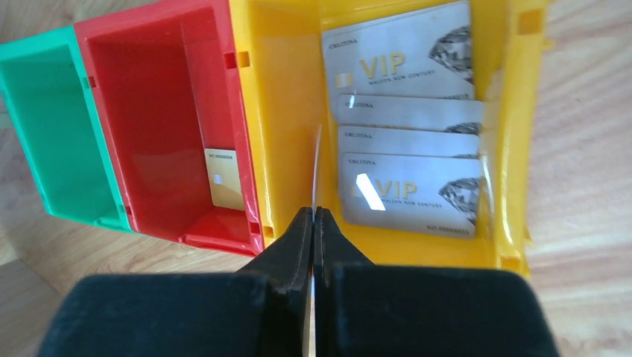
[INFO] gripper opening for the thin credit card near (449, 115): 0.7 inches
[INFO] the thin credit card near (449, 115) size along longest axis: 3.4 inches
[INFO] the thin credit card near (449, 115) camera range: 7.3 inches
